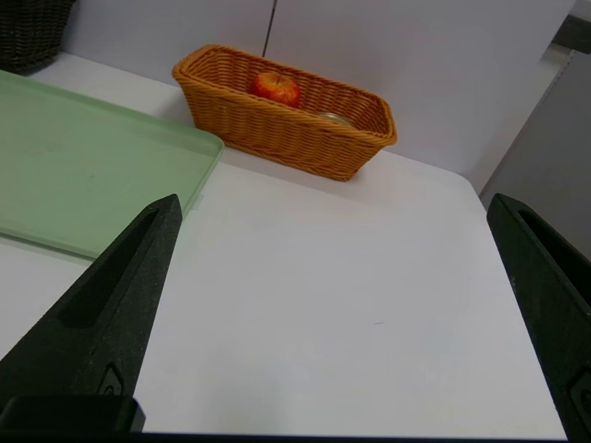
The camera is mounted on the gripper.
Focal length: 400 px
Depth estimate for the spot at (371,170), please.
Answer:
About 62.0 cm.
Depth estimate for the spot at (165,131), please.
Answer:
About 53.1 cm.
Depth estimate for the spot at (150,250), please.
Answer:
About 9.4 cm.
